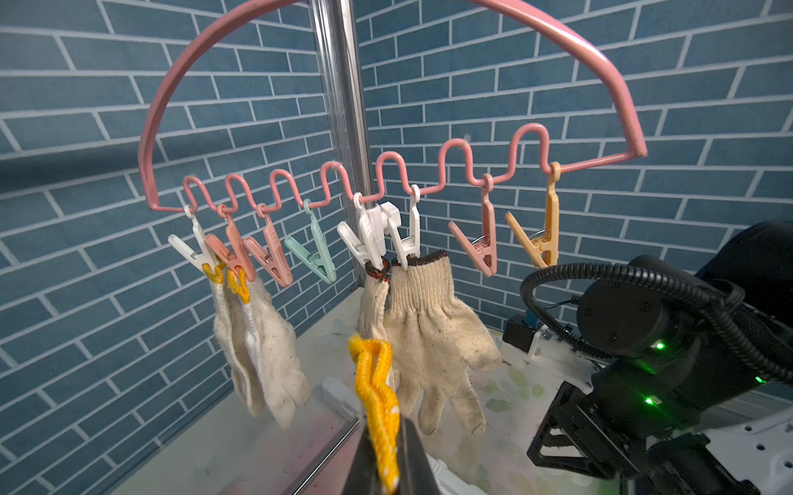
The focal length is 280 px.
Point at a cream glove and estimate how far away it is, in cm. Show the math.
Pixel: (271, 337)
Edge pixels: (252, 360), (295, 344)
Apparent size = √((295 − 252)² + (360 − 344)²) = 46 px
Physical size ≈ 5.2 cm
Distance from the camera = focal length × physical size ÷ apparent size = 280 × 5.2 ÷ 46 = 31.7 cm
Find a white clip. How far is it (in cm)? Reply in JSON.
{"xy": [403, 248], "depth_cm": 24.8}
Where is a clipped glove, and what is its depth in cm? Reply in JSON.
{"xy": [442, 342], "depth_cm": 26.5}
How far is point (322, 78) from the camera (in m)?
0.717
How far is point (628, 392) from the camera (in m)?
0.239
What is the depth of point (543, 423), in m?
0.297
